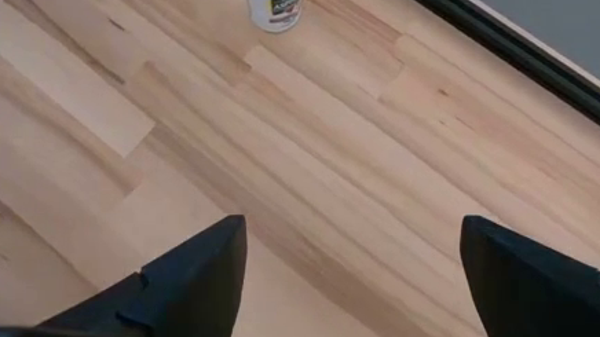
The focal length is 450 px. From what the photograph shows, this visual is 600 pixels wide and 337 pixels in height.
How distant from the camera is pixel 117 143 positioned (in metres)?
0.41

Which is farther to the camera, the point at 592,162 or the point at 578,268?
the point at 592,162

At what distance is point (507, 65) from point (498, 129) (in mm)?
68

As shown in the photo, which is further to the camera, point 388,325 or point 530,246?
point 388,325

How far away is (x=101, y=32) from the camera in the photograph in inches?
17.00

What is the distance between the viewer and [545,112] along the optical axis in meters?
0.41

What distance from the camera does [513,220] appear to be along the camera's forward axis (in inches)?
15.18

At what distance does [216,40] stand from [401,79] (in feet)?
0.59

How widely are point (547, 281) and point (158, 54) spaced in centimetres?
41.5

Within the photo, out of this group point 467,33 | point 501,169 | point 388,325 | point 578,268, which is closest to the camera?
point 578,268

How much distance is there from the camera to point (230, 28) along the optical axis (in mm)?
432

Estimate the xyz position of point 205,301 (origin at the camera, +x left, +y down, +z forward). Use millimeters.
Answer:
(16, 23, 78)

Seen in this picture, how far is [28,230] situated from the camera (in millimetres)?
388

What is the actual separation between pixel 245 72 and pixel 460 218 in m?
0.24

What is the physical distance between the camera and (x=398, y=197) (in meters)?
0.39

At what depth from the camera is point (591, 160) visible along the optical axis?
39.8 centimetres

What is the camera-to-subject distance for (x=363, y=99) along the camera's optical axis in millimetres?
412

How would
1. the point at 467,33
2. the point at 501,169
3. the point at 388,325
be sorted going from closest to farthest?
the point at 388,325
the point at 501,169
the point at 467,33

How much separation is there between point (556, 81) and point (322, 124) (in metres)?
0.22

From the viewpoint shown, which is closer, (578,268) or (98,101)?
(578,268)

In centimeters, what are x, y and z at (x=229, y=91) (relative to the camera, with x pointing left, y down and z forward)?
(6.5, -7.2, 41.6)

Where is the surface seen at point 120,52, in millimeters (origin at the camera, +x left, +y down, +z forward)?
(170, -110, 426)

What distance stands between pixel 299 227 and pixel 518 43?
269mm
